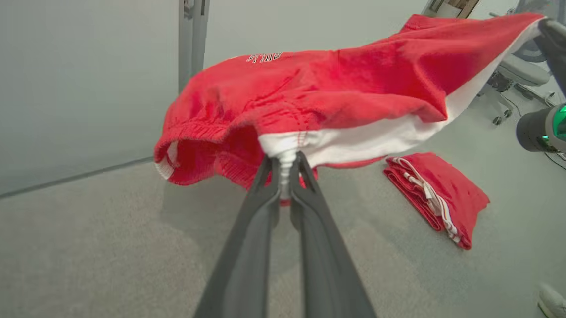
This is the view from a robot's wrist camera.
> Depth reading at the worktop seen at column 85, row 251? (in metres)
0.235 m.
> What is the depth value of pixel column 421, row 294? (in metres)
0.315 m.
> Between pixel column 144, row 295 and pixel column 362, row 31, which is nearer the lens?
Pixel column 144, row 295.
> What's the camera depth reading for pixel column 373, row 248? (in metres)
0.336 m.
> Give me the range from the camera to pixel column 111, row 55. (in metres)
0.422 m.
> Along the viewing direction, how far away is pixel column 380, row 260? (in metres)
0.325 m.
